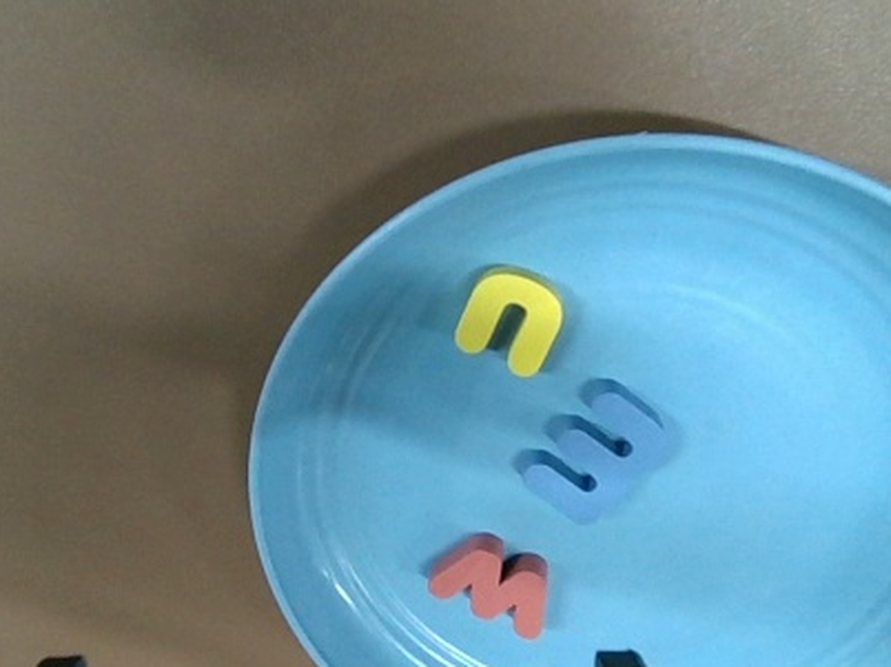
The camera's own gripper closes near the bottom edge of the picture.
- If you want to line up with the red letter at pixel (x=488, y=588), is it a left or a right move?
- right
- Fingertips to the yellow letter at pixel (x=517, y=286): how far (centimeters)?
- 9.6 centimeters
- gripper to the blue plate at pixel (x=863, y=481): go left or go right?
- right
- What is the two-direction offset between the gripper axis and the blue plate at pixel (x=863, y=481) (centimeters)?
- right: 13.0 centimeters, up: 2.0 centimeters
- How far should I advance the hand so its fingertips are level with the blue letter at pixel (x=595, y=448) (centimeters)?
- 5.9 centimeters
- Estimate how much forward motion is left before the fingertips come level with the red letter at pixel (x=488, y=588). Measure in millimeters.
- 79 millimeters
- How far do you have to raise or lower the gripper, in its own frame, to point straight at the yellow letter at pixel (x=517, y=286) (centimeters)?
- up: 7.0 centimeters
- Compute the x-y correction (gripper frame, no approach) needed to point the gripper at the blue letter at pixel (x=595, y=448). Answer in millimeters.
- right: 61 millimeters, up: 29 millimeters
